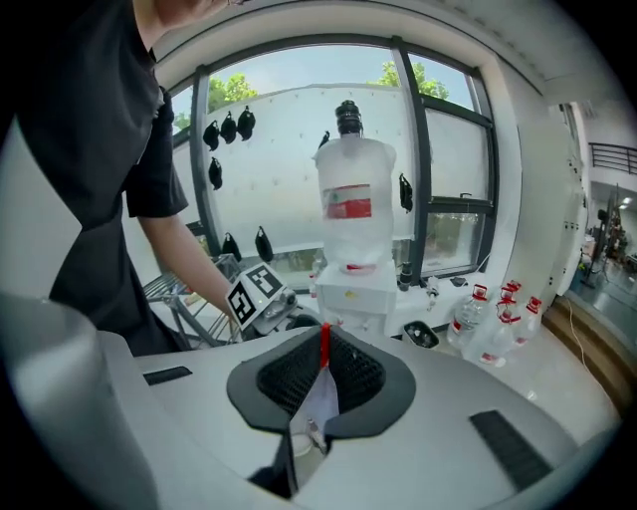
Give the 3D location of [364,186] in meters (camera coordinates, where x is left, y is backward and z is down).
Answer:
(-0.118, -0.412, -0.200)

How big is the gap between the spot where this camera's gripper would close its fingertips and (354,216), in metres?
0.40

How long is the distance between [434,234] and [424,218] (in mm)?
253

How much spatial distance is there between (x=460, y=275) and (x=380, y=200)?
1.45 m

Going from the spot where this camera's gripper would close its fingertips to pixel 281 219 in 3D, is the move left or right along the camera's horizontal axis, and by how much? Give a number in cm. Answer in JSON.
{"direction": "left", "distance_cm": 32.2}

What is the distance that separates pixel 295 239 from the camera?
1.15 m

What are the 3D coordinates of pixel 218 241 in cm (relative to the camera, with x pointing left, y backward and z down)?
(90.7, -112.7, -11.4)

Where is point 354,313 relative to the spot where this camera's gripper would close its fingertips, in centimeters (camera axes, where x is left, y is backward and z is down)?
(-12.2, -43.6, 16.8)

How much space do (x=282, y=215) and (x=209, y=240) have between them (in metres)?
0.66

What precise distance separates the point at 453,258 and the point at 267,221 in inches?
69.29

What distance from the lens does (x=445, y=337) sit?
0.99 metres

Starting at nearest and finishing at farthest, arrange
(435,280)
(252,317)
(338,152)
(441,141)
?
(252,317) < (338,152) < (441,141) < (435,280)

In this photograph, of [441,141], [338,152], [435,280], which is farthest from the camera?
[435,280]

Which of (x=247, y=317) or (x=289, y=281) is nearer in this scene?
(x=247, y=317)

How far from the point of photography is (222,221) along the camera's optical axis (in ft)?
3.62

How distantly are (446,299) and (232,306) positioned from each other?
1.34 metres

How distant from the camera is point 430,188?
0.92 metres

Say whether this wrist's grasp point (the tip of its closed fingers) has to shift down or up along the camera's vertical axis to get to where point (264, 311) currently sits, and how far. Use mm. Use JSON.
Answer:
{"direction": "down", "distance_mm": 32}

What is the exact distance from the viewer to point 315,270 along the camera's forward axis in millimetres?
1238

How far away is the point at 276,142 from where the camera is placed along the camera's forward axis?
35.29 inches

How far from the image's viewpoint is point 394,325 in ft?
3.35

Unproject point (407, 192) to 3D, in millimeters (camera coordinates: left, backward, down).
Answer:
(-589, -945, -441)

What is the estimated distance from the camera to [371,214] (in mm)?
440

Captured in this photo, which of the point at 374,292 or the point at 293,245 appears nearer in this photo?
the point at 374,292

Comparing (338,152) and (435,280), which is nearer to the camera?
(338,152)

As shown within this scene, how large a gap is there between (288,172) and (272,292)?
1.01 meters

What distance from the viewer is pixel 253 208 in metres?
1.07
